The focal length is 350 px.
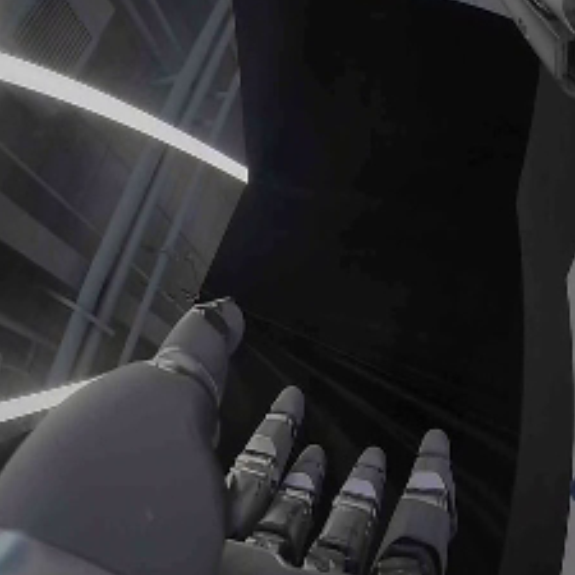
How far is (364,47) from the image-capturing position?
131.9cm

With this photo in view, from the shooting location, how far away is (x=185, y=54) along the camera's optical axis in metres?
2.825

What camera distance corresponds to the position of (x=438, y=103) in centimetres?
128.2

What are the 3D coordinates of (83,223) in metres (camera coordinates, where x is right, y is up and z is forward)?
(-1.562, 0.441, 2.351)

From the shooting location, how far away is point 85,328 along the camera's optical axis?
2.372 meters

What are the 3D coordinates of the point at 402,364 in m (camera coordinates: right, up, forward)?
(0.404, -0.200, 1.185)

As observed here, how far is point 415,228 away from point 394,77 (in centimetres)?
48.4

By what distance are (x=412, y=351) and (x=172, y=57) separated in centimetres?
274.2

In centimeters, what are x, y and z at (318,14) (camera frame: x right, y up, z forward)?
(18.1, 90.9, 133.4)

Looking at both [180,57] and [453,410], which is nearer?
[453,410]

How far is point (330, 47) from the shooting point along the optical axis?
4.507 ft

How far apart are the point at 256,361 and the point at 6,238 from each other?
6.279 ft

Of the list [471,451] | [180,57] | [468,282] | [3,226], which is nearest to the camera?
[471,451]

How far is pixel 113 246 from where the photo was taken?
2.412 meters

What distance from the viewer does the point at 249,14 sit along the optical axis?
144.2cm

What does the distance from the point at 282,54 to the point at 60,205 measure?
1.820m

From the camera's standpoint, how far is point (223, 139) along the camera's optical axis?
9.114 feet

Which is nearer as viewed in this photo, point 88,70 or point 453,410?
point 453,410

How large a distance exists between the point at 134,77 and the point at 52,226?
46.70 inches

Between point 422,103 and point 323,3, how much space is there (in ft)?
1.652

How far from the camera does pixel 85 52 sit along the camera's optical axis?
2000 mm

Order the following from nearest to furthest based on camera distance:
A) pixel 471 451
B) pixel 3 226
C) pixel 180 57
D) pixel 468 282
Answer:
pixel 471 451 → pixel 468 282 → pixel 3 226 → pixel 180 57
